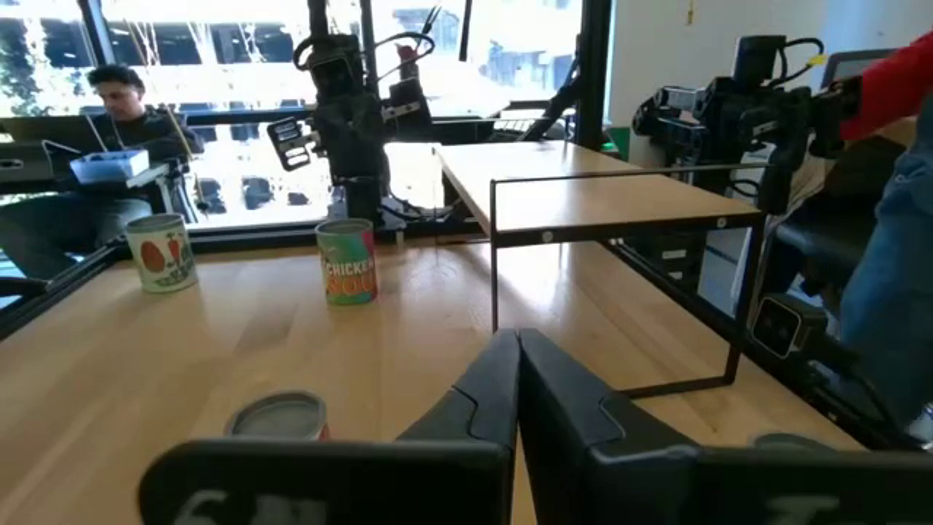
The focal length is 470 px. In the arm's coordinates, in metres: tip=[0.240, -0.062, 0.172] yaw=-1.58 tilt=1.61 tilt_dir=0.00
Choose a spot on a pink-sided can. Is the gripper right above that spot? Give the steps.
Pink-sided can: at (347, 261)
Spot straight below the gripper: below the picture
Error right in the picture ≈ -0.151 m
Error up in the picture ≈ 0.404 m
Picture right, in the arm's axes = (cos(yaw), sin(yaw)) = (cos(-1.58), sin(-1.58)) = (-0.009, -1.000)
Picture up, in the arm's axes = (-sin(yaw), cos(yaw)) = (1.000, -0.009)
Move = error right * picture right + error up * picture up = -0.151 * (-0.009, -1.000) + 0.404 * (1.000, -0.009) = (0.405, 0.147) m
New position = tip + move = (0.240, -0.062) + (0.405, 0.147) = (0.645, 0.085) m
Distance to move = sqrt(0.405^2 + 0.147^2) = 0.431 m
Lined up (within 0.02 m)? 0.431 >= 0.02, so no
